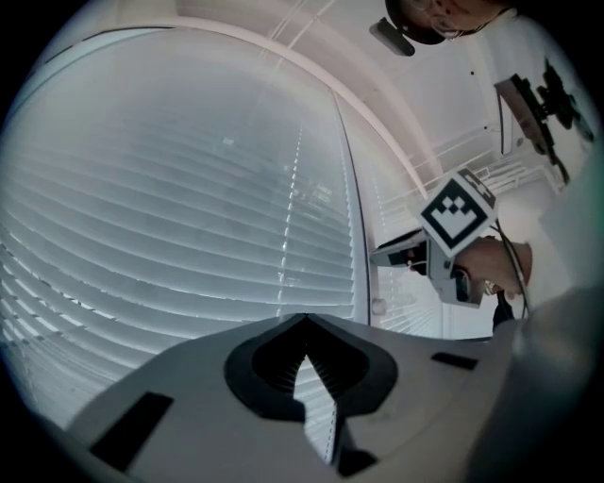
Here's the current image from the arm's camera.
<question>How far is the spot at 339,154 to the spot at 323,138? Answer in m.</question>
<answer>The straight-line distance between the spot at 339,154 and the spot at 323,138 is 0.067 m.</answer>
<question>How far is the spot at 180,294 to the spot at 217,153? Answer in m.</question>
<answer>The straight-line distance between the spot at 180,294 and the spot at 217,153 is 0.198 m.</answer>
<question>How far is the spot at 319,138 to the spot at 301,249? Answer in m.</question>
<answer>The straight-line distance between the spot at 319,138 and the spot at 301,249 is 0.334 m.</answer>
